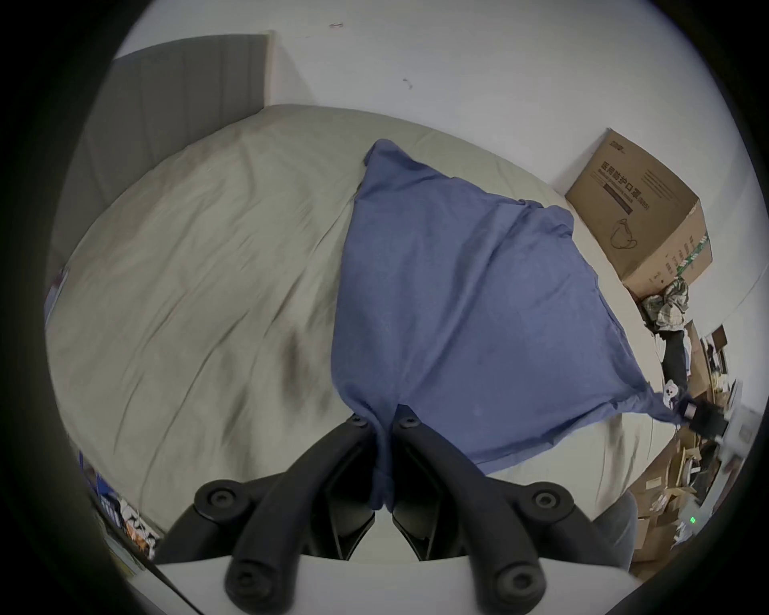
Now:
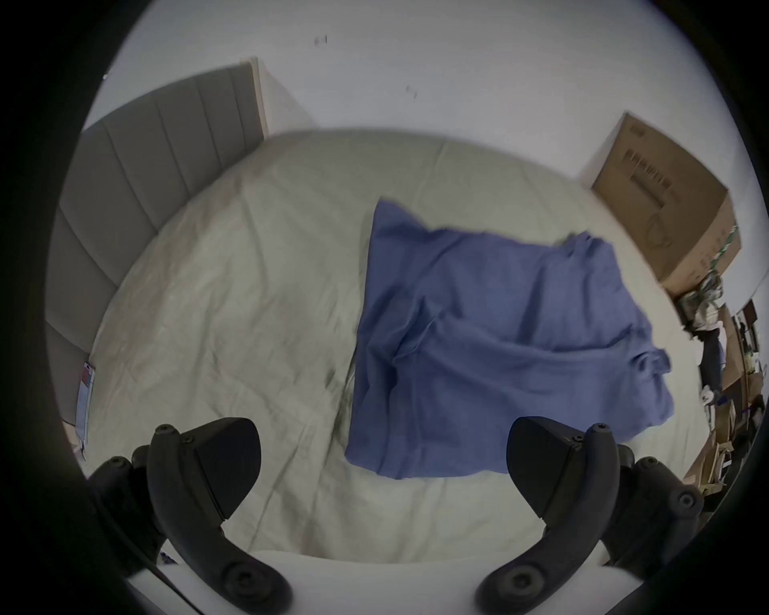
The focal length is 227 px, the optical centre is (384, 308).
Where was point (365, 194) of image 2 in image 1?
[350, 151]
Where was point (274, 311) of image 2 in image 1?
[256, 211]
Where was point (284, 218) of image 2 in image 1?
[277, 157]
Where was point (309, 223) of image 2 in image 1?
[298, 162]
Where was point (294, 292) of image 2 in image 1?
[277, 201]
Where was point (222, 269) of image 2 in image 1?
[215, 185]
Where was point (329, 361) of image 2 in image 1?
[297, 245]
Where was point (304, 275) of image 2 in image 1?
[288, 191]
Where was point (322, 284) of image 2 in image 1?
[302, 198]
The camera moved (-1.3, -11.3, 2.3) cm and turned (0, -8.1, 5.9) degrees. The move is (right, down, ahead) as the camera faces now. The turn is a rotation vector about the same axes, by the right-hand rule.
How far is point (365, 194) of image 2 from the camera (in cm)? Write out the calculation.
Same point in image 1: (350, 151)
Lens distortion: too large to triangulate
Depth by eye: about 38.4 cm
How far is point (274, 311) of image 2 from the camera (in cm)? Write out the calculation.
Same point in image 1: (256, 211)
Lens distortion: too large to triangulate
Depth by eye: about 24.5 cm
